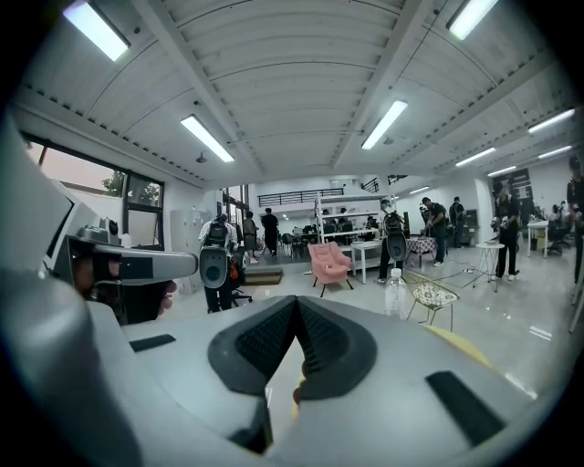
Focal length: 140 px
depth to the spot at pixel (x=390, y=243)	2.07m
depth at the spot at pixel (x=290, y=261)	4.03m
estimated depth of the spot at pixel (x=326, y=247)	2.82m
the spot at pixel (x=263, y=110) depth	1.59m
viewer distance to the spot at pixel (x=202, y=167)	2.90m
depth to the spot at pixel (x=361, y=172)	3.56m
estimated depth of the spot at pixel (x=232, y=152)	2.56m
